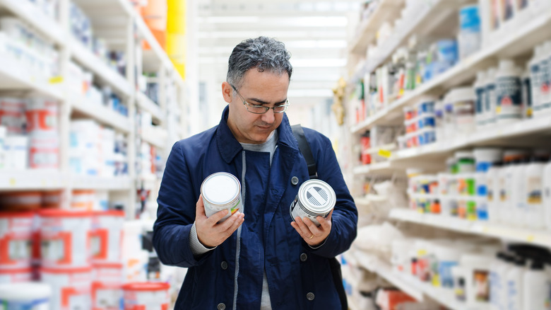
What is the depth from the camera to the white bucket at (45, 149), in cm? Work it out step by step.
Opposite edges: (43, 131), (43, 168)
Real size parallel to the image plane ≈ 16.3 cm
Size in pixels = 168 - 131 = 37 px
Focal length ≈ 460 px
Distance from the camera = focal length * real size / size in pixels = 460 * 16.3 / 37 = 202.6 cm
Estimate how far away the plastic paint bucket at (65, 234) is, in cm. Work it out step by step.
Opposite edges: (64, 209), (64, 266)
Real size parallel to the image plane ≈ 21.8 cm
Size in pixels = 266 - 209 = 57 px
Distance from the camera = focal length * real size / size in pixels = 460 * 21.8 / 57 = 175.9 cm
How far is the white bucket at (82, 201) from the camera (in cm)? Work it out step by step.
Opposite edges: (71, 200), (94, 200)
Real size parallel to the image plane ≈ 12.2 cm
Size in pixels = 94 - 71 = 23 px
Distance from the camera = focal length * real size / size in pixels = 460 * 12.2 / 23 = 244.0 cm
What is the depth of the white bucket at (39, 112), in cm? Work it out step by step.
Opposite edges: (41, 97), (41, 130)
Real size parallel to the image plane ≈ 14.2 cm
Size in pixels = 130 - 97 = 33 px
Distance from the camera = focal length * real size / size in pixels = 460 * 14.2 / 33 = 197.9 cm
